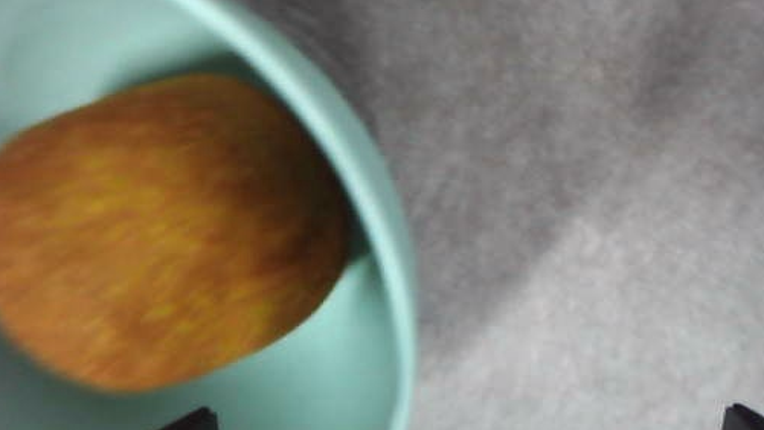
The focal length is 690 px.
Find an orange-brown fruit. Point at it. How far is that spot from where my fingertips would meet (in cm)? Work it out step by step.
Where the fingertips would meet: at (475, 428), depth ≈ 12.3 cm
Orange-brown fruit: at (151, 227), depth ≈ 11.9 cm
Ahead = object depth − fingertip depth = 11.9 − 12.3 = -0.4 cm
Right of the fingertips ≈ -5.6 cm
Down from the fingertips ≈ -3.6 cm
Distance = √(ahead² + right² + down²) = √((-0.4)² + (-5.6)² + (-3.6)²) = 6.7 cm
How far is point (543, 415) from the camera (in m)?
0.17
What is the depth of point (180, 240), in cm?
11.9
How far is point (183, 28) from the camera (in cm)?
13.9
